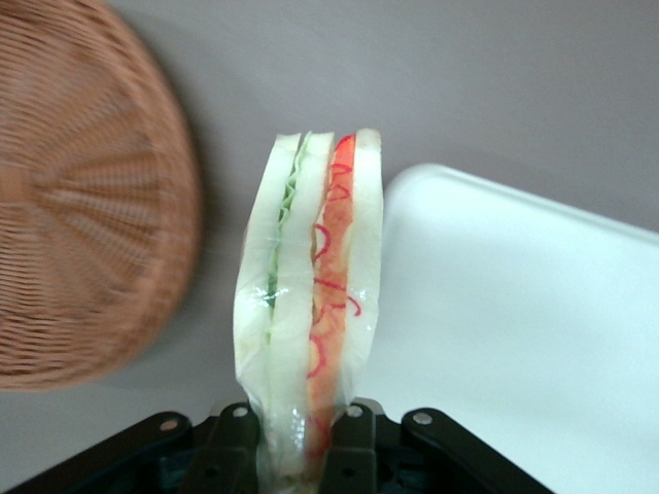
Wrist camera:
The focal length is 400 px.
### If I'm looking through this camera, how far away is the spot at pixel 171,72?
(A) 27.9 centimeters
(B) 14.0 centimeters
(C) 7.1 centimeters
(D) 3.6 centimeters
(A)

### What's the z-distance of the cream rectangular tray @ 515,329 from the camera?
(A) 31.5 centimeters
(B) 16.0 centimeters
(A)

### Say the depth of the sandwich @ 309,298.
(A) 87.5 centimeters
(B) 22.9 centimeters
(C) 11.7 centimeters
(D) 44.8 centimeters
(C)

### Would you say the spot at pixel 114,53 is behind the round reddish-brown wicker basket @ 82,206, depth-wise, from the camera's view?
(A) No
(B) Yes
(A)

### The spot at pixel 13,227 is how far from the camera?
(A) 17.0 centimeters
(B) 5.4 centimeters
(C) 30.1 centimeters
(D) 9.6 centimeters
(C)

